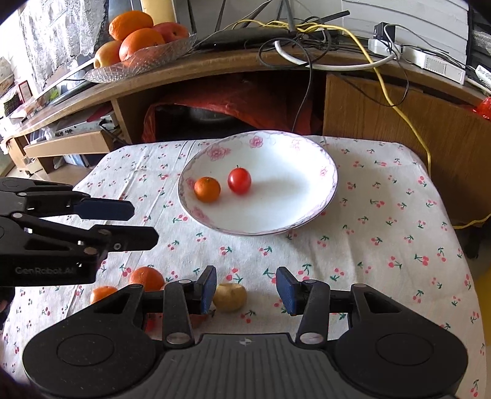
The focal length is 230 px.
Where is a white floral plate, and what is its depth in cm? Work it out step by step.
Position in the image: (294, 175)
Edges: (178, 191), (337, 175)
Apparent size = √((337 − 178)² + (191 − 175)²) = 160 px
Physical size ≈ 17.0 cm
Distance from the camera = focal length × physical size / apparent size = 230 × 17.0 / 160 = 24.4 cm
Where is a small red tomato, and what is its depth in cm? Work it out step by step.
Position in the image: (239, 178)
Edges: (233, 192), (245, 169)
Apparent size = √((245 − 233)² + (192 − 169)²) = 26 px
Physical size ≈ 2.8 cm
Distance from the camera = focal length × physical size / apparent size = 230 × 2.8 / 26 = 24.8 cm
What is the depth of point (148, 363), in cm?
4.1
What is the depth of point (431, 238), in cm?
18.3
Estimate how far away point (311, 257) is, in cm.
20.1
